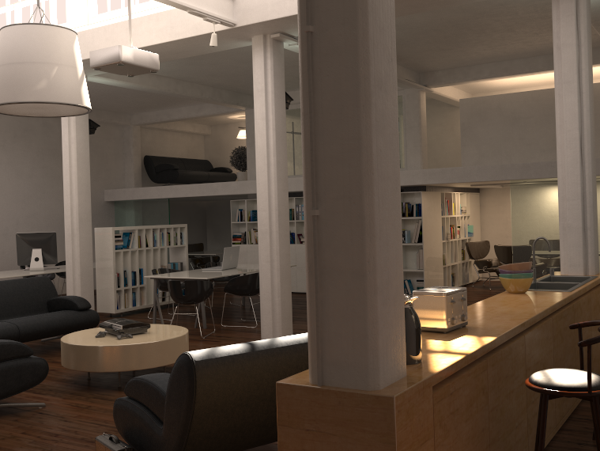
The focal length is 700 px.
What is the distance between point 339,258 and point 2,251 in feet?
54.7

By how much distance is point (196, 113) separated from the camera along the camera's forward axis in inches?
802

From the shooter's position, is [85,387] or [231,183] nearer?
[85,387]

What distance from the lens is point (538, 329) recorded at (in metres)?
5.87

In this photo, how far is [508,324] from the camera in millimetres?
5396

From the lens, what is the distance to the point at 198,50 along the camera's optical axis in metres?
12.3

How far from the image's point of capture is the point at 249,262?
18.9 metres

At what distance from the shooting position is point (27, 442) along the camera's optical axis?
6.57 metres

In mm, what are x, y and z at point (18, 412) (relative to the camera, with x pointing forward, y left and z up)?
(7614, 3059, -2031)

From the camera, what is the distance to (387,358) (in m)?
3.60

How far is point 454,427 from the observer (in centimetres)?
408

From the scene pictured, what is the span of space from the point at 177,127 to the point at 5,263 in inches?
304

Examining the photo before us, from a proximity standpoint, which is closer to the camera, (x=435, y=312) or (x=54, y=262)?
(x=435, y=312)

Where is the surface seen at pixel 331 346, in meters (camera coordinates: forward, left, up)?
(3.61, -0.16, -0.62)

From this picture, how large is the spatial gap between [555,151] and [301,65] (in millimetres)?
13356

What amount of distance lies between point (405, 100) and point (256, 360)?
12855 millimetres

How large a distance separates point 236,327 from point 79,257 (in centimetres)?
361

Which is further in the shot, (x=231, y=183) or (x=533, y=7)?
(x=231, y=183)

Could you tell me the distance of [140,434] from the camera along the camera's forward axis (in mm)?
5437

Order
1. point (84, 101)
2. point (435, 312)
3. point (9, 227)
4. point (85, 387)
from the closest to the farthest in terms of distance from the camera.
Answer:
point (435, 312) → point (85, 387) → point (84, 101) → point (9, 227)

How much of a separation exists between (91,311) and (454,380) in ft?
28.2

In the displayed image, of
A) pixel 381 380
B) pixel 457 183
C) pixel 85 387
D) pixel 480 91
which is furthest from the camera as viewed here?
pixel 480 91

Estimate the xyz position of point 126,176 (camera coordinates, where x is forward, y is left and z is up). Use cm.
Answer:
(2193, 547, 153)
